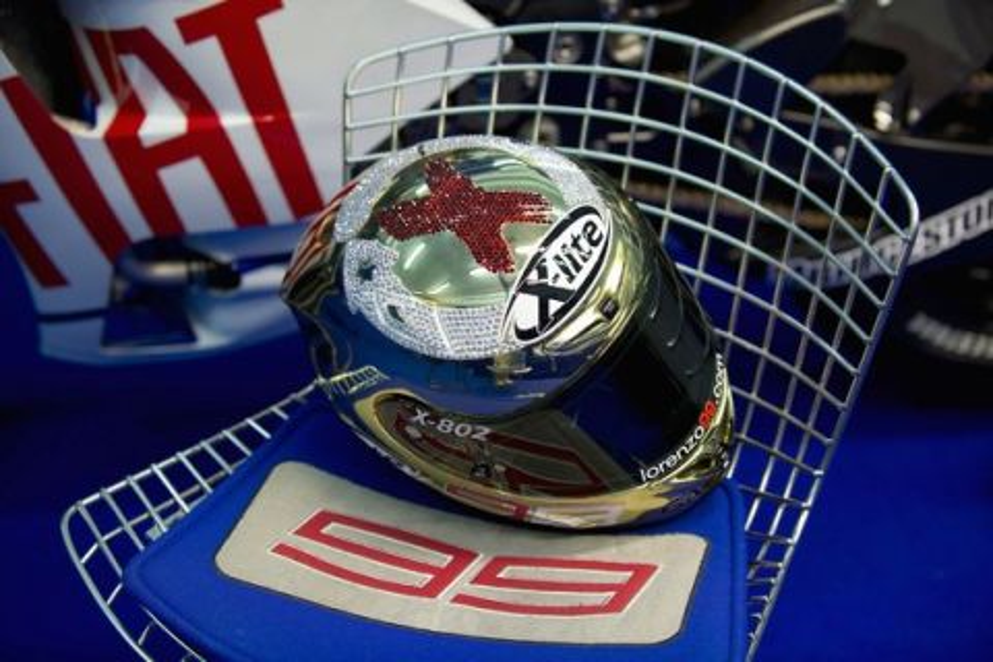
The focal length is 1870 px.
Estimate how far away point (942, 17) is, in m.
1.768
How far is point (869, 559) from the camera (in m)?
1.711
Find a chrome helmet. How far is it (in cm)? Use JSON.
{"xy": [516, 336], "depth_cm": 124.9}
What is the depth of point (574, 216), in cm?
128.2
